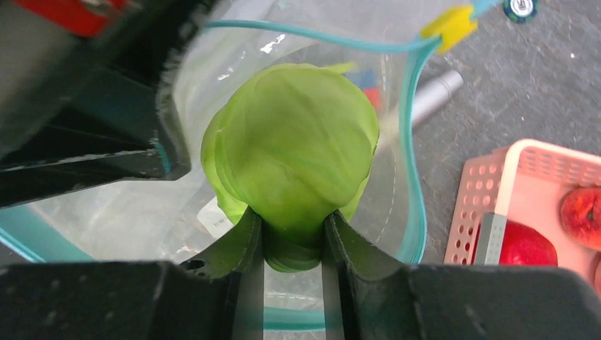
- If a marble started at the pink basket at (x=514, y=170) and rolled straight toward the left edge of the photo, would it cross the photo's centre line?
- yes
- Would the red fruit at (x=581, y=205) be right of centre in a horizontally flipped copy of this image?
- no
